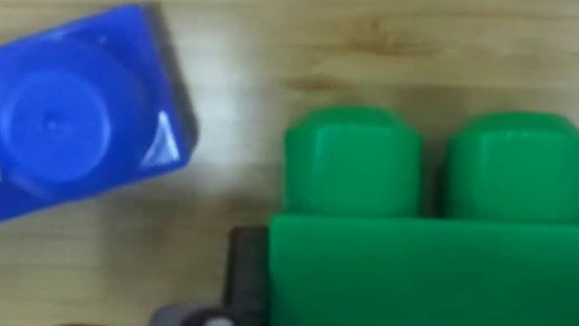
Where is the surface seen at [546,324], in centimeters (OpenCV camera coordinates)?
(4.4, 2.8, 14.2)

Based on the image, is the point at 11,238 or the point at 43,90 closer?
the point at 43,90

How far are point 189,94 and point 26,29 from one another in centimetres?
3.5

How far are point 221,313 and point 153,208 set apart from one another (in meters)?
0.057

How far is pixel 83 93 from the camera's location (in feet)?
0.436

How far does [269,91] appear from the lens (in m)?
0.172

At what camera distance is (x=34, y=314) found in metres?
0.181

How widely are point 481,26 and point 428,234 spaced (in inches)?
2.01

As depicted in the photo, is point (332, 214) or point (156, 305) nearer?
point (332, 214)

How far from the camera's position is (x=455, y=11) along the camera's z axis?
16.9cm

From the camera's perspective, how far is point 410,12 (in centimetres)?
16.9

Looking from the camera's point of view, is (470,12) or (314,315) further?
(470,12)

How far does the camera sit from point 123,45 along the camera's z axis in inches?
5.88

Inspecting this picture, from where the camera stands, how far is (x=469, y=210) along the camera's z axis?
14.9cm

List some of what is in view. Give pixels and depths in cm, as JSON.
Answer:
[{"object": "green block", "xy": [451, 280], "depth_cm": 14.2}]

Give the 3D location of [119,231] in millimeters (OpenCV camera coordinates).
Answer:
(-36, 15, 177)

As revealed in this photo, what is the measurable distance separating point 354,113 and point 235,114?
0.030 m

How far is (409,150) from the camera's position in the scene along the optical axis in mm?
150
